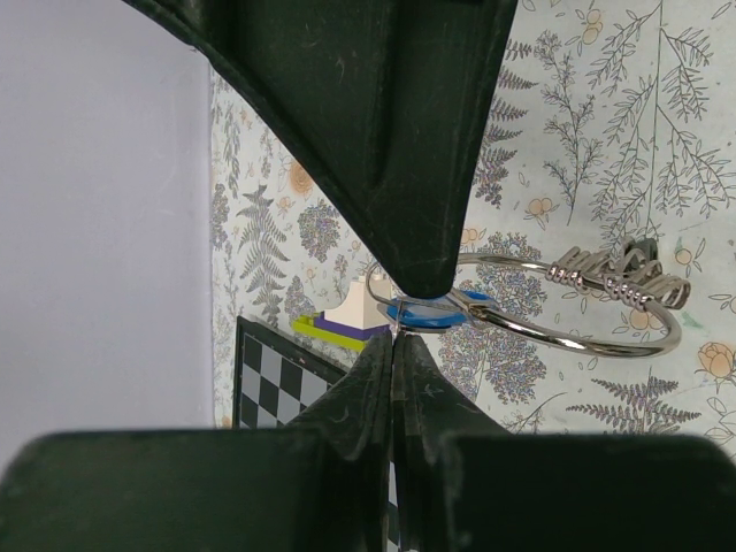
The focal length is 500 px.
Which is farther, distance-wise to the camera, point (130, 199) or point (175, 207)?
point (175, 207)

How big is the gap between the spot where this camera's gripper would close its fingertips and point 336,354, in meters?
0.33

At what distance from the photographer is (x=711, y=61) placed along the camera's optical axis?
9.44 inches

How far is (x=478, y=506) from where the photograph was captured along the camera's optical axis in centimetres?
2.9

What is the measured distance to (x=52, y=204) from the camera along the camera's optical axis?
543 mm

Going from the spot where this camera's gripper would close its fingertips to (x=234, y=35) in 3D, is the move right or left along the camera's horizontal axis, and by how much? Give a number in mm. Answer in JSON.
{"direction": "left", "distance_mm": 38}

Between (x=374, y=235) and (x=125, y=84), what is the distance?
56.5cm

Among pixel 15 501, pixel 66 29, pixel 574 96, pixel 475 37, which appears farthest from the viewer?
pixel 66 29

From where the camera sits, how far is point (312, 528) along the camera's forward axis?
0.04 m

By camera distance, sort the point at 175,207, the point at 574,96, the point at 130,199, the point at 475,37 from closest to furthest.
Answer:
the point at 475,37 < the point at 574,96 < the point at 130,199 < the point at 175,207

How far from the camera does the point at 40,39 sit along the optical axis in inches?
20.31

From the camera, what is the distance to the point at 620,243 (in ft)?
0.92

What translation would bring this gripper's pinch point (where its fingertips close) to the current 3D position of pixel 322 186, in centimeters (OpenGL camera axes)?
(-2.1, 4.1, 3.1)

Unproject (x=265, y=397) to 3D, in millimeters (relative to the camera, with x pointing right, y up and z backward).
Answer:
(-108, -130, -535)

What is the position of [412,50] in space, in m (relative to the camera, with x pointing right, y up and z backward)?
(0.010, 0.048, -0.106)

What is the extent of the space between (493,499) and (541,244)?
30.8cm

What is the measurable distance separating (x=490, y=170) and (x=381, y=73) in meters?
0.25

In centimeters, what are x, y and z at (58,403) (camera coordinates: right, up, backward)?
(-34.3, -14.2, -57.4)

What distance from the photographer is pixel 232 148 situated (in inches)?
22.69

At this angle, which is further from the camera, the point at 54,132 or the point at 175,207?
the point at 175,207

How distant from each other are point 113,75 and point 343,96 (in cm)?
56.0

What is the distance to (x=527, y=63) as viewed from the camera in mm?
313

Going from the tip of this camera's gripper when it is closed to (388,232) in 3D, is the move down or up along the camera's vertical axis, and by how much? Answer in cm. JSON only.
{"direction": "up", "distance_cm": 3.1}

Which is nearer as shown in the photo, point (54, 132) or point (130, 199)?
point (54, 132)

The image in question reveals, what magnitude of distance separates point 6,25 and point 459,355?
52.3cm

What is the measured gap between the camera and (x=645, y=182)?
0.875 ft

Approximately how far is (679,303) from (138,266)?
57.1 cm
